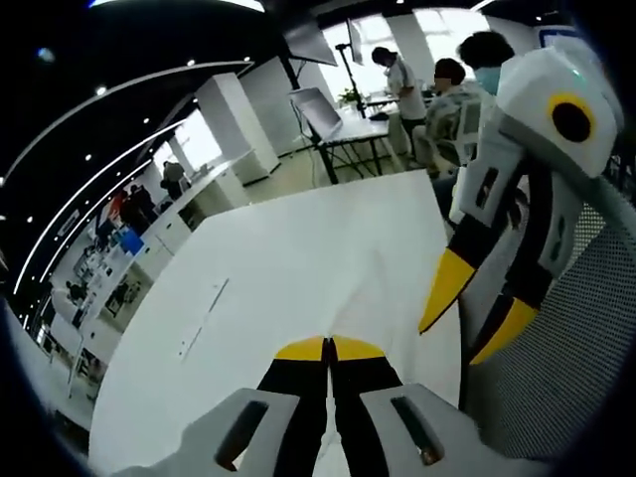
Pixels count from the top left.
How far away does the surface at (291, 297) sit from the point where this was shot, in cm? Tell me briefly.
From where the picture was taken, the surface at (291, 297) is about 43.3 cm away.
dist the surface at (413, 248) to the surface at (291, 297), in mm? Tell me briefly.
The distance separating the surface at (413, 248) and the surface at (291, 297) is roughly 276 mm.
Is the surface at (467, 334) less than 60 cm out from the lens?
yes
